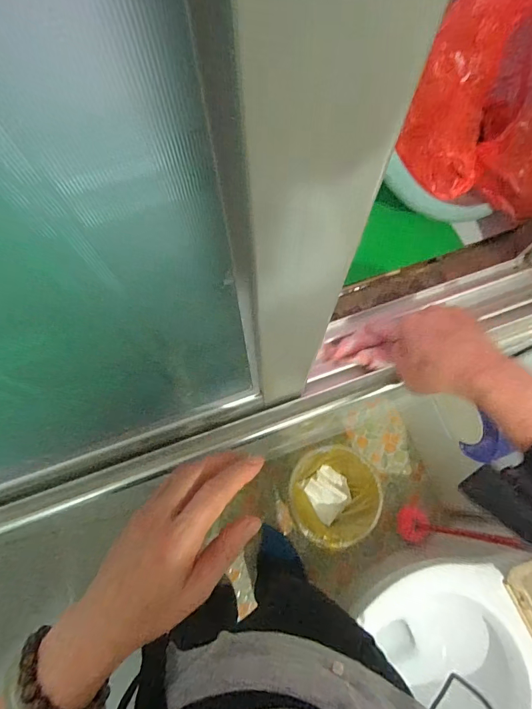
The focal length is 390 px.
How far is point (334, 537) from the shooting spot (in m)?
0.997

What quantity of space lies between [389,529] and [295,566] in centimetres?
30.1

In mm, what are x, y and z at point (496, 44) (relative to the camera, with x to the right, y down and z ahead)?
(213, -287, 361)

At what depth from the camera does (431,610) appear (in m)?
0.972

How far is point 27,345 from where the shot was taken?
0.413 meters

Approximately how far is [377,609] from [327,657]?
75.9 centimetres

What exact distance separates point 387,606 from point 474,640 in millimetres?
202

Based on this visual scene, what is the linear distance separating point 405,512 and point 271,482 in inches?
16.52

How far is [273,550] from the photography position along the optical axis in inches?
46.48

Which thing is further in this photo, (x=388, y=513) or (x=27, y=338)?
(x=388, y=513)

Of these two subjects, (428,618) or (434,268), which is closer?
(434,268)

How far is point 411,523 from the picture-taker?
116.3 centimetres

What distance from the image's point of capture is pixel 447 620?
95.8 centimetres

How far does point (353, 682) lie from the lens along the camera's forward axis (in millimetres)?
345

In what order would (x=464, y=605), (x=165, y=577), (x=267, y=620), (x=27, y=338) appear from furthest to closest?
(x=267, y=620), (x=464, y=605), (x=27, y=338), (x=165, y=577)

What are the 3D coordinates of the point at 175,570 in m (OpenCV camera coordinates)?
(-0.056, 0.134, 0.241)

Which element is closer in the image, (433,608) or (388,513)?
(433,608)

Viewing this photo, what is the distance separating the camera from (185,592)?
0.254m

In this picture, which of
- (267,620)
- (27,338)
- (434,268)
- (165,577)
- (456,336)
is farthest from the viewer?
(267,620)

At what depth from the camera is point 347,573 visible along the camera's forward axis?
1.134m

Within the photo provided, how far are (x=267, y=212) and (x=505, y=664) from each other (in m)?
1.095

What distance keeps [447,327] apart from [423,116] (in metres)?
0.264

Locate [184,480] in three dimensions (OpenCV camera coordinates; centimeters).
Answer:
(-5.6, 8.7, 26.9)
